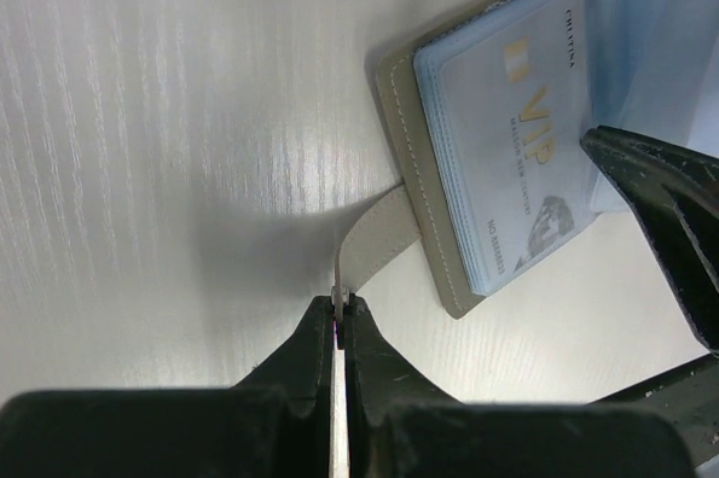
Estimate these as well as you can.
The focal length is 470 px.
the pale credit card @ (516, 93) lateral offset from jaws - Right 5 centimetres
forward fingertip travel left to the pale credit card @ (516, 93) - 5 centimetres
